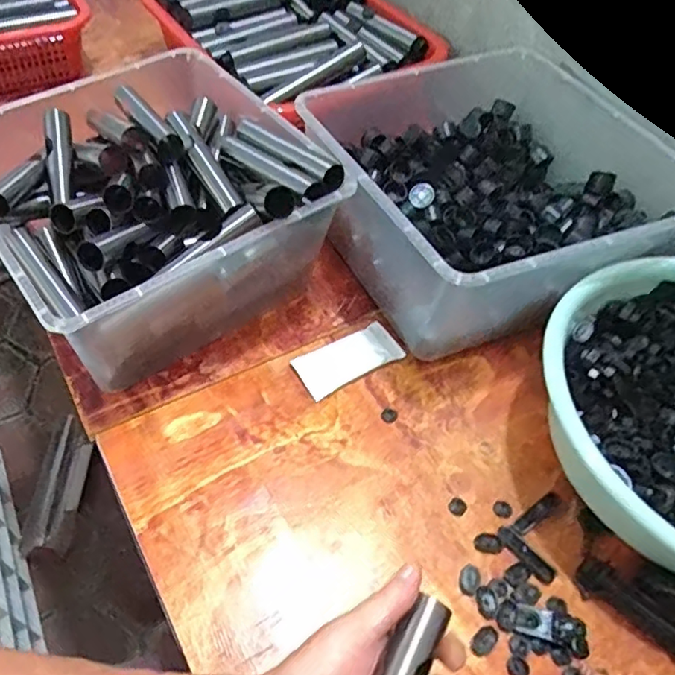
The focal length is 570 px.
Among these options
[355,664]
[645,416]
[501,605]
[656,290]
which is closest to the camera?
[355,664]

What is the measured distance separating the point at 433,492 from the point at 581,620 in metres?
0.138

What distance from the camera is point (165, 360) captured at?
54.4 centimetres

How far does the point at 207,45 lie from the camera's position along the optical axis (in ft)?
2.433

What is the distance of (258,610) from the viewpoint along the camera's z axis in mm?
425

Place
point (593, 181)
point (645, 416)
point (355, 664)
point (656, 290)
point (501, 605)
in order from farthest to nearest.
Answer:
point (593, 181), point (656, 290), point (645, 416), point (501, 605), point (355, 664)

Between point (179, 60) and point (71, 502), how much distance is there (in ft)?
2.841

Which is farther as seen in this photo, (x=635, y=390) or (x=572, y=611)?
(x=635, y=390)

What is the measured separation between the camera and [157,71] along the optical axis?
632 mm

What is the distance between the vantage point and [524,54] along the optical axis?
2.304 feet

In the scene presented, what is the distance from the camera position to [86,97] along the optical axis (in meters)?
0.594

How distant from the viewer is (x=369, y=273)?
0.615 meters

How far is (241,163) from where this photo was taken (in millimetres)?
577

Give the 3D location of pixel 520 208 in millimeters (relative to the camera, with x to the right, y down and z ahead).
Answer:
(188, -134, 650)

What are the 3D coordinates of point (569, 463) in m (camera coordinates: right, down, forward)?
(0.188, 0.106, 0.503)

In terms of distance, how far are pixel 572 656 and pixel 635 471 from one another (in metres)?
0.143

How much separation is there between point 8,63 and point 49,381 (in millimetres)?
721

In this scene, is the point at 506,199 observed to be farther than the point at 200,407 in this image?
Yes

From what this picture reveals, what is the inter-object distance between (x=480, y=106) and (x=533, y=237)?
20.2 cm

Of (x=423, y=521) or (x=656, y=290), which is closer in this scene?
(x=423, y=521)

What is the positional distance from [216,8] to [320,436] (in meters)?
0.596

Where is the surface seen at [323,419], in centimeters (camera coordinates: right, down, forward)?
(-1.5, 7.8, 53.7)

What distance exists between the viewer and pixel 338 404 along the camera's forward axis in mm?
548
